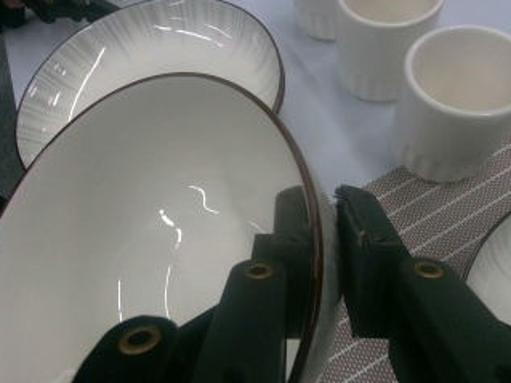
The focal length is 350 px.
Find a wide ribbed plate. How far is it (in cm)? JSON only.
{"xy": [149, 64], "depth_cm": 28.0}
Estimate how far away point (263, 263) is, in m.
0.069
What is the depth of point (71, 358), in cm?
11.7
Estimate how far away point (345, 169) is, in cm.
23.2
